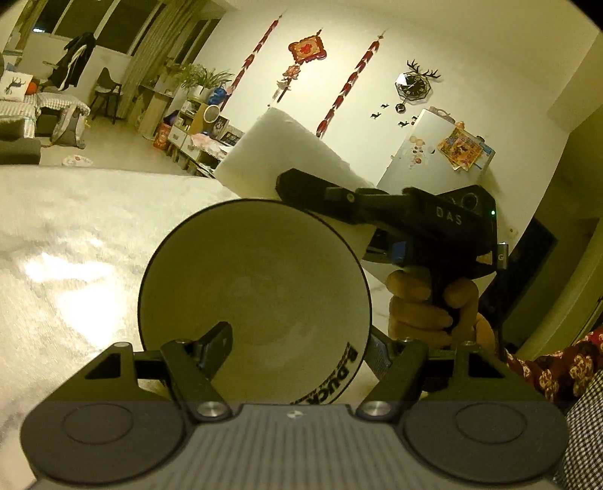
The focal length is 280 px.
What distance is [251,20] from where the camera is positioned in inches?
114.85

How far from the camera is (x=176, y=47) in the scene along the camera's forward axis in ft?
11.844

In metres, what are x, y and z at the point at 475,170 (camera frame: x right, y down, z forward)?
(1.173, -0.566, 1.477)

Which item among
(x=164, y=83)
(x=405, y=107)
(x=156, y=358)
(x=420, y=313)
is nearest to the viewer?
(x=156, y=358)

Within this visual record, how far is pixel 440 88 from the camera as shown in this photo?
6.474 ft

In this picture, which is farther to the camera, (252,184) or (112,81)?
(112,81)

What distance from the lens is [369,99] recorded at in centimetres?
235.8

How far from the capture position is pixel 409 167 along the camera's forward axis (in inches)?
67.67

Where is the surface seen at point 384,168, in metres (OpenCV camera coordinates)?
(0.813, -0.820, 2.377)

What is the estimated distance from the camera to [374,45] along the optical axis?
7.300ft

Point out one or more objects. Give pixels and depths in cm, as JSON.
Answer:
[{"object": "pale marble table", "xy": [57, 264], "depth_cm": 14.9}]

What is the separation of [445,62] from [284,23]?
7.066 feet

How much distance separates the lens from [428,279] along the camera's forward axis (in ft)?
0.650

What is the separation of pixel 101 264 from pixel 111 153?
10.586 ft

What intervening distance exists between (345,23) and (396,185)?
228.4 cm

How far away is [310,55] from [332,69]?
37.8cm

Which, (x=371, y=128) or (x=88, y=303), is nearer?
(x=88, y=303)

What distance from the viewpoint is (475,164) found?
1473mm
